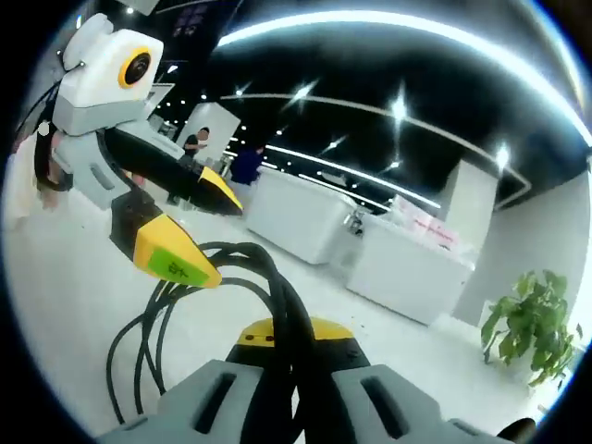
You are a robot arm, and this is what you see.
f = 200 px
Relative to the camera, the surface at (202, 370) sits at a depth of 4.6 cm.
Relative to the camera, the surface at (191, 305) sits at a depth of 20.7 cm.
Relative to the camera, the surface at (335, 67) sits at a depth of 216.4 cm.
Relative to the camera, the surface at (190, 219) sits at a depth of 56.0 cm.
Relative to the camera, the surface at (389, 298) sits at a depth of 53.2 cm.
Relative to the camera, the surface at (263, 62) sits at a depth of 245.9 cm.
